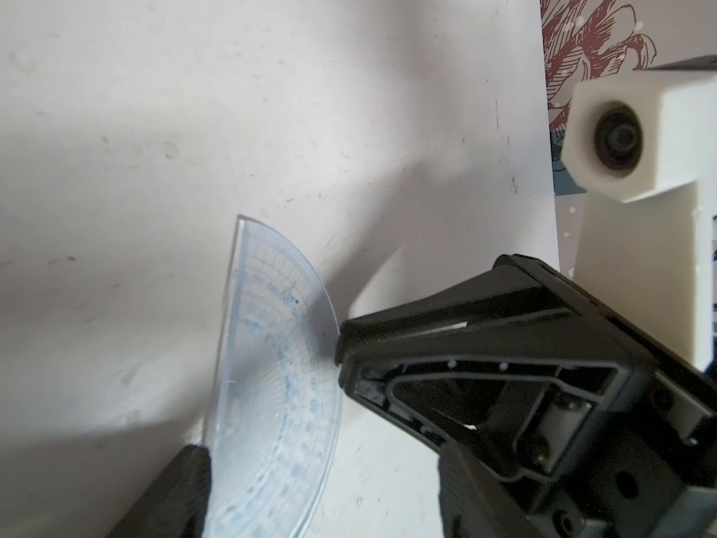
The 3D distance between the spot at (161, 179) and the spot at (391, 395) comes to 9.3 centimetres.
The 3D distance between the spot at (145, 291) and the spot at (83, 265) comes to 1.4 centimetres.
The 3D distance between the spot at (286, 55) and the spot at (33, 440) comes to 11.4 centimetres.
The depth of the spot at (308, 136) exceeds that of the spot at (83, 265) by 5.3 centimetres.
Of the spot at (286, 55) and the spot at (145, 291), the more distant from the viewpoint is the spot at (286, 55).
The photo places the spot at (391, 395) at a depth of 12.8 centimetres.
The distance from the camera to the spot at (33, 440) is 6.9 centimetres.
